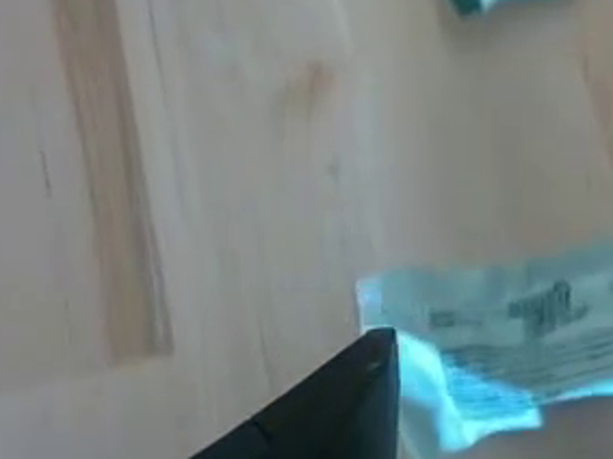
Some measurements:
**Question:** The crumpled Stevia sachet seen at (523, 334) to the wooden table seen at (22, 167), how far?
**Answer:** That's roughly 9 cm.

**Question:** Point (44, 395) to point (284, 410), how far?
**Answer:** That's roughly 6 cm.

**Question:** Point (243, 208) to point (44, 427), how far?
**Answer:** That's roughly 5 cm.

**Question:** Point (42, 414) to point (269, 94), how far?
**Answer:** That's roughly 7 cm.

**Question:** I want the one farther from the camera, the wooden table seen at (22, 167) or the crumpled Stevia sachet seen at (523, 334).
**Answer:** The wooden table is farther.

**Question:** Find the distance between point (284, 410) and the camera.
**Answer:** 8 cm.

